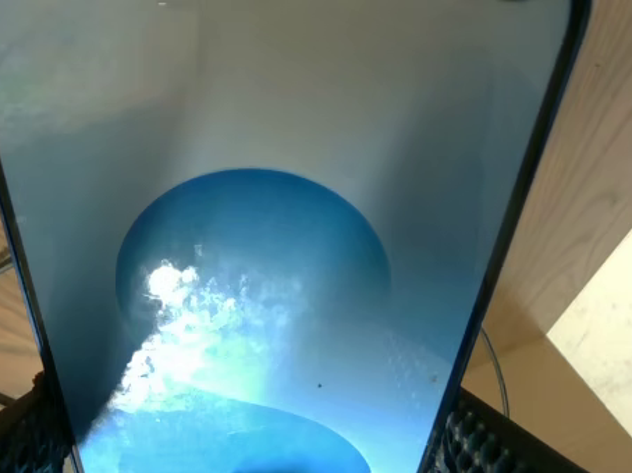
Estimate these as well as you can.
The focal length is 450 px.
Lining up with the phone — what's the left/right and up/down move for the gripper? (in cm)
Answer: Right by 0.3 cm; up by 5.6 cm
Give me the range from the camera to the phone. (in cm)
Answer: About 6.4 cm
